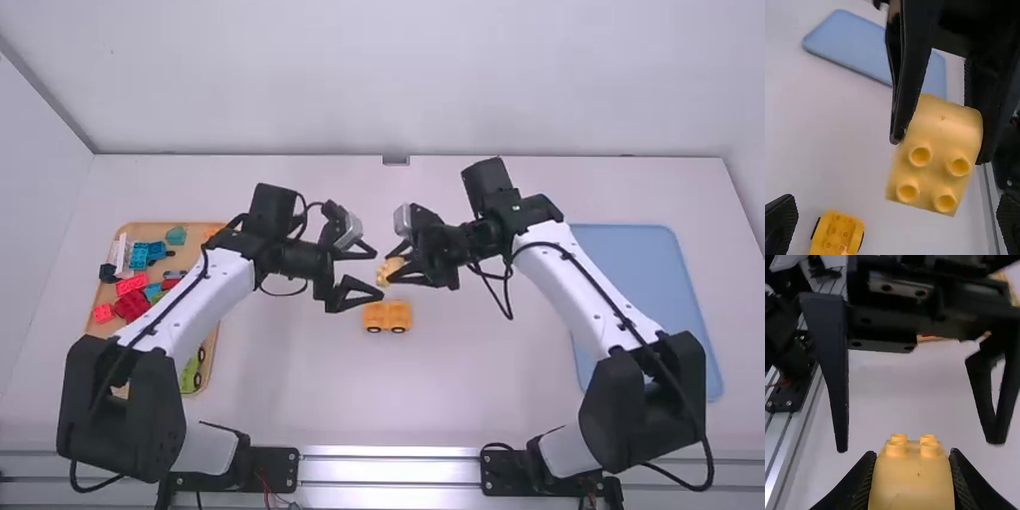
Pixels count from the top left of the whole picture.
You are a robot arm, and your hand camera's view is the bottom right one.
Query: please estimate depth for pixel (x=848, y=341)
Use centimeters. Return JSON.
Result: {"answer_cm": 14.8}
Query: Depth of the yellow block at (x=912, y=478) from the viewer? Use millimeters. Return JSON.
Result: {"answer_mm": 77}
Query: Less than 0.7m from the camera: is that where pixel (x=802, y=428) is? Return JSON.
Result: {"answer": true}
